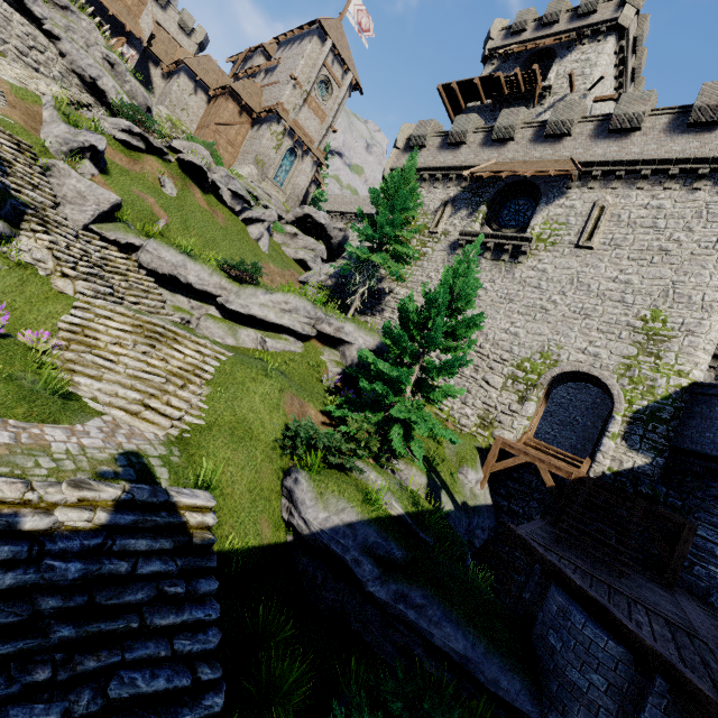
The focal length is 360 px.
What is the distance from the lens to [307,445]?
31.5 ft

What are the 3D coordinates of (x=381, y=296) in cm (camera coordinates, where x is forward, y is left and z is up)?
(2248, -144, 390)

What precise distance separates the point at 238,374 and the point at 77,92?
22.9m

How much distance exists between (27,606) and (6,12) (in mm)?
27880

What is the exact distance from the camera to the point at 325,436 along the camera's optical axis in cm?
951

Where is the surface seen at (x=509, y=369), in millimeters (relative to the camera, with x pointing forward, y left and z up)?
(17438, -7329, -518)

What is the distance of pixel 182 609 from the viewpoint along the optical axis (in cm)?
496

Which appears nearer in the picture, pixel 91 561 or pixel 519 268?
pixel 91 561

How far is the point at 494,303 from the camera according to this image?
18.9 meters

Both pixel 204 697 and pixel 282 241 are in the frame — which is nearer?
pixel 204 697

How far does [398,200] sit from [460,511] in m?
15.0

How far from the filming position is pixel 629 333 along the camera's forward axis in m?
15.2

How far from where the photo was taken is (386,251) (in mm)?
20578

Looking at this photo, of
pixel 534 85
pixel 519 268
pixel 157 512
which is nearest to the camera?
pixel 157 512

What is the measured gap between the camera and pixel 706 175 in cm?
1509

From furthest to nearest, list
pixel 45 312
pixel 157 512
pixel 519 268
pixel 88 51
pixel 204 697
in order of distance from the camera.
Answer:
1. pixel 88 51
2. pixel 519 268
3. pixel 45 312
4. pixel 157 512
5. pixel 204 697

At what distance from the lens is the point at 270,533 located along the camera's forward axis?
26.0 feet

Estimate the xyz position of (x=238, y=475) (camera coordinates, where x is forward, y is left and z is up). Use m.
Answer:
(8.10, 2.72, -2.62)

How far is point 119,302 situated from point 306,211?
77.9ft

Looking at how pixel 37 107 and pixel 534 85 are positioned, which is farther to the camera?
pixel 534 85

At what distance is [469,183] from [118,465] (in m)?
23.0

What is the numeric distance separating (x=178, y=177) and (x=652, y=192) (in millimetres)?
23914

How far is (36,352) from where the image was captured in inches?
315
